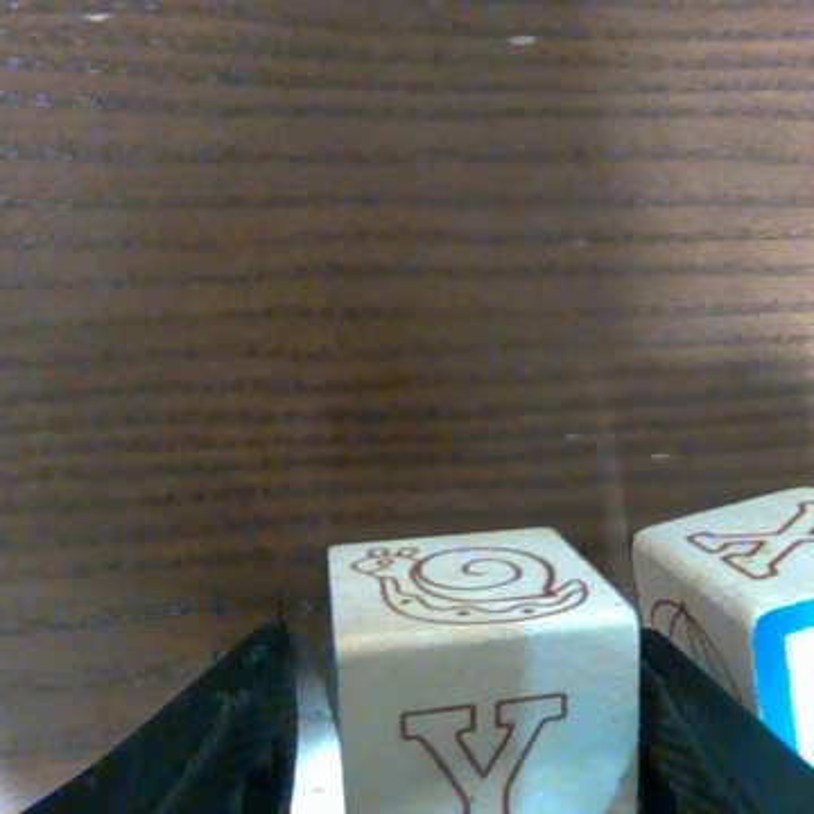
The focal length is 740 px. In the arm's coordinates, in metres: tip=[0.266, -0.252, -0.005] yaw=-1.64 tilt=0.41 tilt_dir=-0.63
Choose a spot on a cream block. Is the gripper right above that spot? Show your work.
Cream block: pixel (482, 677)
Where the gripper would land: (450, 666)
Gap right in the picture ~ -0.002 m
Gap up in the picture ~ 0.009 m
Picture right, in the arm's axes = (cos(yaw), sin(yaw)) = (cos(-1.64), sin(-1.64)) = (-0.069, -0.998)
Picture up, in the arm's axes = (-sin(yaw), cos(yaw)) = (0.998, -0.069)
Move = gap right * picture right + gap up * picture up = -0.002 * (-0.069, -0.998) + 0.009 * (0.998, -0.069) = (0.009, 0.001) m
Target = tip + move = (0.266, -0.252) + (0.009, 0.001) = (0.275, -0.251) m
Distance to move = sqrt(0.009**2 + 0.001**2) = 0.009 m
Lined up (within 0.02 m)? 0.009 < 0.02, so yes
